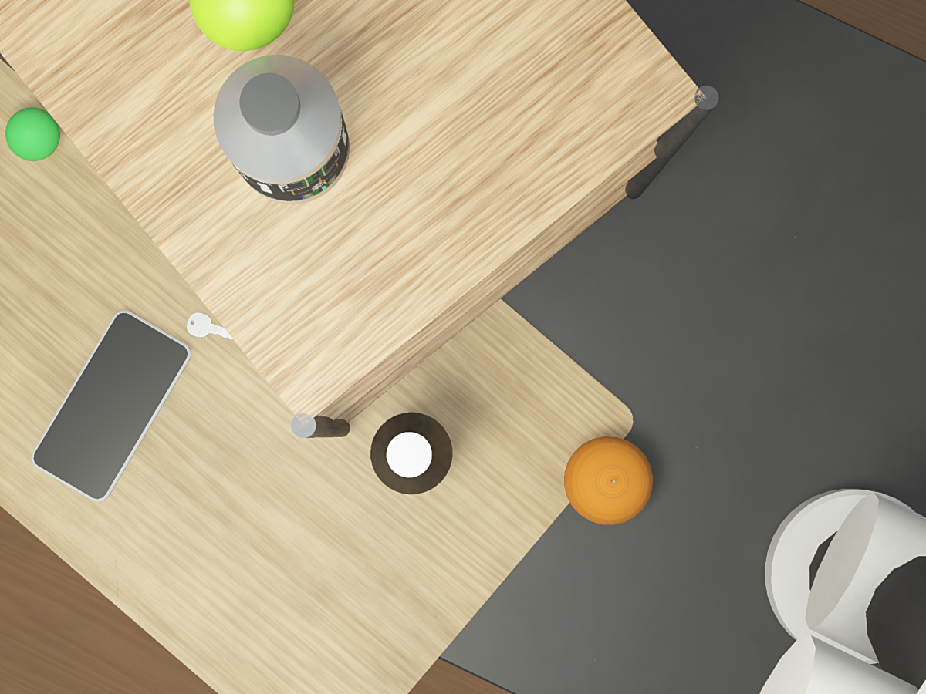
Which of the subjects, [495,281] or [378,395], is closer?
[495,281]

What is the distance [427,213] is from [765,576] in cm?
52.8

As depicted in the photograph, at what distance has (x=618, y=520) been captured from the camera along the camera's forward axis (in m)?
1.355

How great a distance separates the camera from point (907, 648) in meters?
1.037

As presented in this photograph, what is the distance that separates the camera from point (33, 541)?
2.094 metres

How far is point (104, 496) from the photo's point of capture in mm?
1390

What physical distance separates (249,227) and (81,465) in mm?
444

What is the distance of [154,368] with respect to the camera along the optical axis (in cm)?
139.5

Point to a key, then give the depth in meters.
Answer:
[204,326], 1.403 meters

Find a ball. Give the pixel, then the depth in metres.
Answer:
(32, 134), 1.369 metres

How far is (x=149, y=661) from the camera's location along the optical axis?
2088mm

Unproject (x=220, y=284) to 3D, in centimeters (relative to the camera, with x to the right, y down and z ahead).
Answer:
(-14.2, -3.7, 101.8)

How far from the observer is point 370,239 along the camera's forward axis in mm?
1020

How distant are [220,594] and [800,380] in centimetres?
49.9

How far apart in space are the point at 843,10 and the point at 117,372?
1.139 metres

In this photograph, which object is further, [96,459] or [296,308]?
[96,459]

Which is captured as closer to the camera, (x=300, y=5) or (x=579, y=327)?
(x=300, y=5)

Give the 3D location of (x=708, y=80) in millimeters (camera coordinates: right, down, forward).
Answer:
(200, -218, 1423)

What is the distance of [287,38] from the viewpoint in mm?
1026
